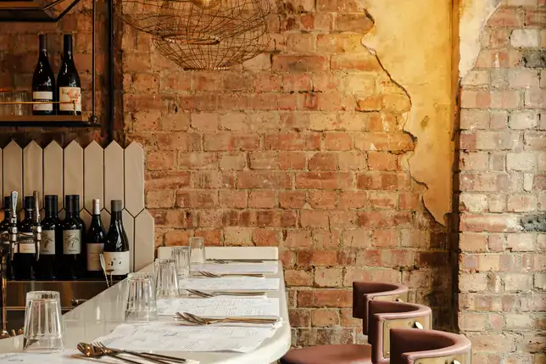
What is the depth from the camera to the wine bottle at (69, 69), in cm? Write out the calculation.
Opposite edges: (66, 34), (70, 115)
Actual span across the view: about 37.1 cm
Span in the image = sqrt((70 - 66)^2 + (115 - 34)^2) = 81 px
Focal length: about 810 px
Distance from the camera = focal length * actual span / span in the image = 810 * 37.1 / 81 = 371.0 cm
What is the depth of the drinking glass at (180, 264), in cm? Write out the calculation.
Opposite edges: (179, 246), (181, 279)
Actual span across the view: about 11.9 cm
Span in the image = sqrt((181 - 179)^2 + (279 - 246)^2) = 33 px
Distance from the camera = focal length * actual span / span in the image = 810 * 11.9 / 33 = 292.1 cm
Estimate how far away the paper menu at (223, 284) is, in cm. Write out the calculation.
Opposite edges: (179, 283), (279, 283)
Actual span across the view: about 34.1 cm
Span in the image = 279 - 179 = 100 px
Distance from the camera = focal length * actual span / span in the image = 810 * 34.1 / 100 = 276.2 cm
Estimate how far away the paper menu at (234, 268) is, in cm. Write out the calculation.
Opposite edges: (190, 269), (278, 267)
Actual span across the view: about 35.6 cm
Span in the image = sqrt((278 - 190)^2 + (269 - 267)^2) = 88 px
Distance from the camera = focal length * actual span / span in the image = 810 * 35.6 / 88 = 327.7 cm
